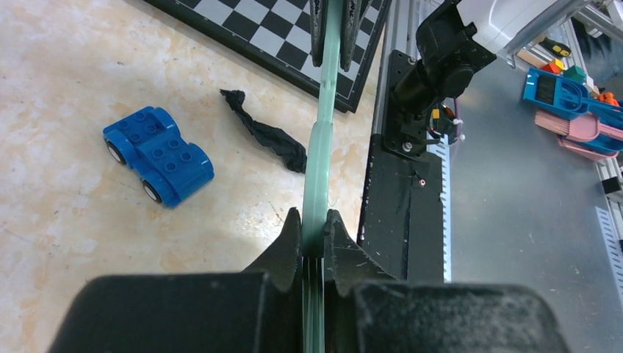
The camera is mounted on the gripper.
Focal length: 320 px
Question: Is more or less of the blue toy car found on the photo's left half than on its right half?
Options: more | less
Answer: more

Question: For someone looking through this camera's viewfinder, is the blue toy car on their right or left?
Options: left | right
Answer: left

